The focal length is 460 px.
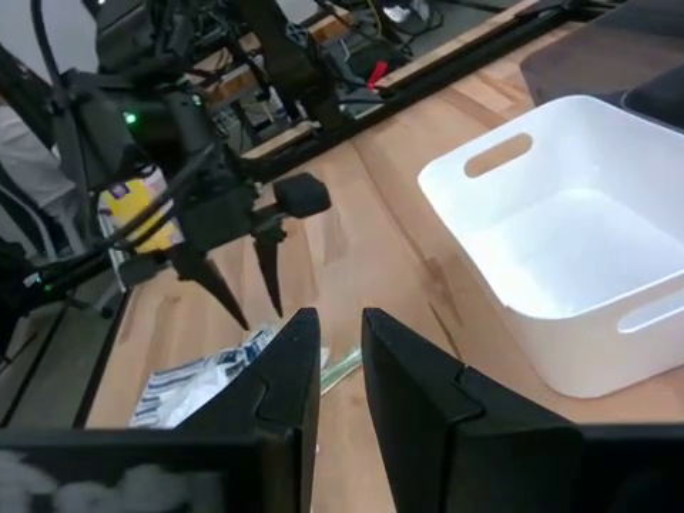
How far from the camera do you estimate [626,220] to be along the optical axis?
0.351 meters

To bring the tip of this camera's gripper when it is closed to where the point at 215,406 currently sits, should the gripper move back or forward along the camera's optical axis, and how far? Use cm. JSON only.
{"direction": "back", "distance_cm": 4.8}

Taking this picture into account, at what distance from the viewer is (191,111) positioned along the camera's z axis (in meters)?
0.348

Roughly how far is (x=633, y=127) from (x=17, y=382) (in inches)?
117.54

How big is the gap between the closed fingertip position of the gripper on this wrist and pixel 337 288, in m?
0.336

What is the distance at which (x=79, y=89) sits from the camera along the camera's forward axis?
11.26 inches

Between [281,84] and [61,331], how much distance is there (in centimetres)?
268.0

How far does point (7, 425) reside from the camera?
212.5 cm

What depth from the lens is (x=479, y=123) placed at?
564mm

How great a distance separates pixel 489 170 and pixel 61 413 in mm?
2256

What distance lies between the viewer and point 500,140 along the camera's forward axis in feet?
1.233

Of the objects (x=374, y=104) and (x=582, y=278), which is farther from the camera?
(x=374, y=104)

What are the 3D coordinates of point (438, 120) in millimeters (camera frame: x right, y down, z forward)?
(125, -179, 621)

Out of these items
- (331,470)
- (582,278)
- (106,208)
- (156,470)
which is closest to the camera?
(156,470)

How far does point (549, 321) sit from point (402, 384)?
0.169 meters

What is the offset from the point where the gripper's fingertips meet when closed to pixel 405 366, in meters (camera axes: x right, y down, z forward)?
(0.008, 0.000, -0.034)

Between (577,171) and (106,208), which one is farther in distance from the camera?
(106,208)

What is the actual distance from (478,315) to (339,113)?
0.448 m

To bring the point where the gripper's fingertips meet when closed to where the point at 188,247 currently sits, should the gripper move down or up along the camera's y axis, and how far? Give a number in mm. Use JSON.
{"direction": "up", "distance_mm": 25}

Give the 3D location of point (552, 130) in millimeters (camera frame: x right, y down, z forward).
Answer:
(163, -99, 374)

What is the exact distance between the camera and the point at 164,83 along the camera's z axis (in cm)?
34.0

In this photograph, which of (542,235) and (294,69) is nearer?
(542,235)

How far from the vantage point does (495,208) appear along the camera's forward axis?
39.9 centimetres

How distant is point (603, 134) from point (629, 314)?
0.170 meters

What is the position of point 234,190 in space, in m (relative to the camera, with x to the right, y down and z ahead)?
(-0.077, -0.047, 0.327)

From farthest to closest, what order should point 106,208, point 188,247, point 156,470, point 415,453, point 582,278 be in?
point 106,208, point 188,247, point 582,278, point 415,453, point 156,470

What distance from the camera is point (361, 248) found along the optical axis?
0.477 meters
